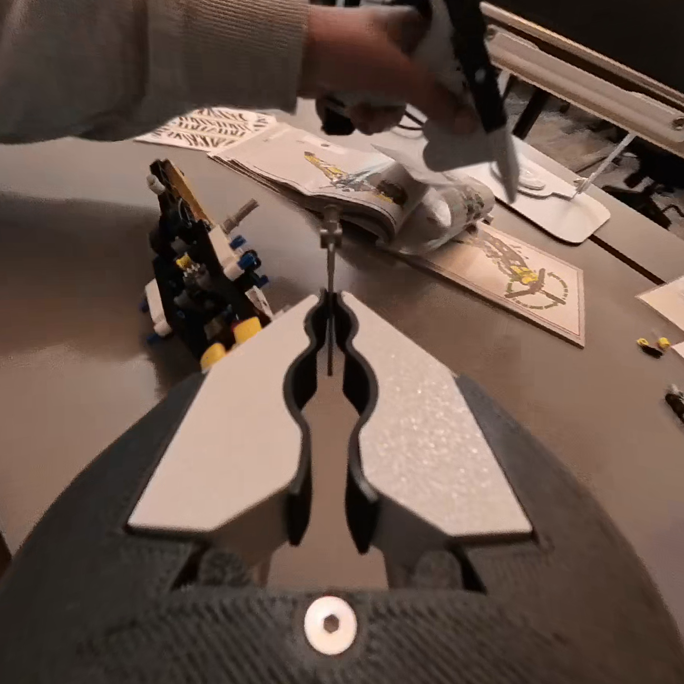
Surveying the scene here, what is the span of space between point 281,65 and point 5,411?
23.8 centimetres

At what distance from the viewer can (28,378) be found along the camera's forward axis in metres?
0.212

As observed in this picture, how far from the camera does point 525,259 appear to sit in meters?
0.431

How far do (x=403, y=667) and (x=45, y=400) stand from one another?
0.223 m

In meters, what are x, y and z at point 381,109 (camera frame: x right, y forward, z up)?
(0.027, 0.296, 0.165)

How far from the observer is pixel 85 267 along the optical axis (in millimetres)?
267

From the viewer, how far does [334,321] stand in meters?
0.131

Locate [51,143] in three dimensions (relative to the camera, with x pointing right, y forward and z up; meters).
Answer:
(-0.239, 0.338, 0.163)

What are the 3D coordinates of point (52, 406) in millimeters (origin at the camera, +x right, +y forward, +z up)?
(-144, 207, -31)

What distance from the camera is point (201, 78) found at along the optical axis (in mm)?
242

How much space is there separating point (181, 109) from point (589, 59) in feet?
1.224

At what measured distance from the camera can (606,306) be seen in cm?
41.8

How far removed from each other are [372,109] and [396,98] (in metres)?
0.023

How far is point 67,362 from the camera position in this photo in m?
0.224

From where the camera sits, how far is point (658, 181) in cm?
203.3

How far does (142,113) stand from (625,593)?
303mm

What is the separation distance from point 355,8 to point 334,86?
4.6cm

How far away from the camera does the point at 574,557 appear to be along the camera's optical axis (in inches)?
2.46
